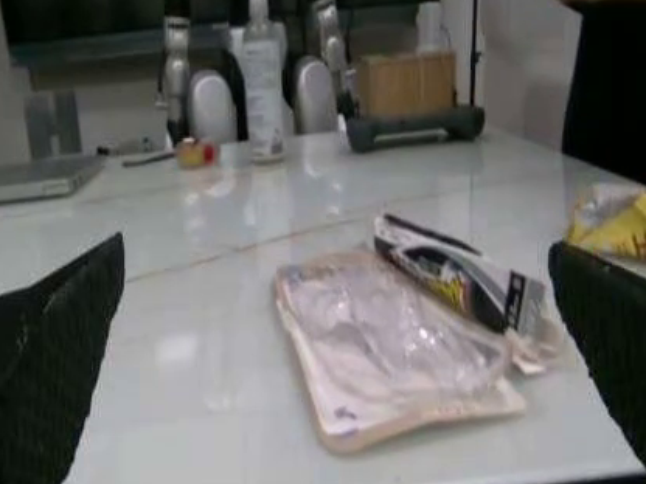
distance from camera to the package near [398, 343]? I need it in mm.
~309 millimeters
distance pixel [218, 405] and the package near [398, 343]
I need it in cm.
~11.1 centimeters
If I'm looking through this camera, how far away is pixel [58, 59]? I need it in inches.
~86.5 inches
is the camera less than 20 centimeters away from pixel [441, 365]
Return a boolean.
False
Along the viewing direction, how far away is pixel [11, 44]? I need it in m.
~2.173 meters
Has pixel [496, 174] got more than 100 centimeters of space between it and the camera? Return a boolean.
False
